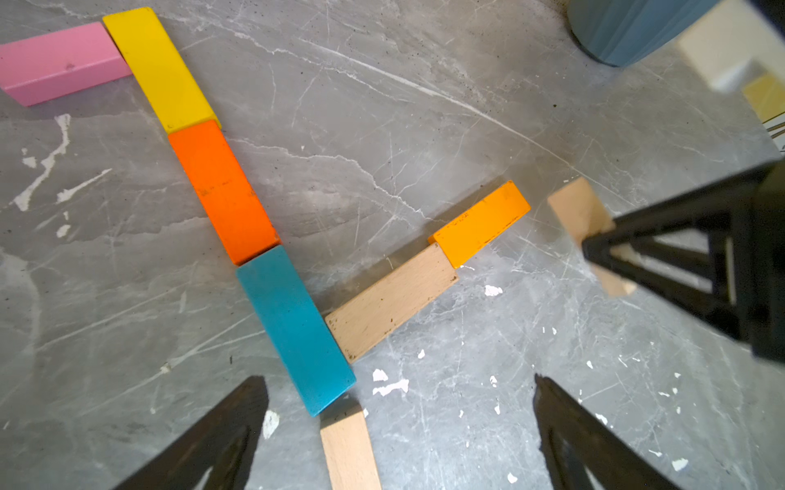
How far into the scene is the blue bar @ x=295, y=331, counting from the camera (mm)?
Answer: 160 millimeters
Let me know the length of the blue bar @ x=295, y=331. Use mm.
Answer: 90 millimeters
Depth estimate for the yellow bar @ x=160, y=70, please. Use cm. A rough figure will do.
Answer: 18 centimeters
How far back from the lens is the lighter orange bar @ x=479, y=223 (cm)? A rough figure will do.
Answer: 21 centimeters
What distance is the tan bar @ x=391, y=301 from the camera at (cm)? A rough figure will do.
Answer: 18 centimeters
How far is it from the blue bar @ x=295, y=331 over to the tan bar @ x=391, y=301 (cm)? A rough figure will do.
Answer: 6 centimeters
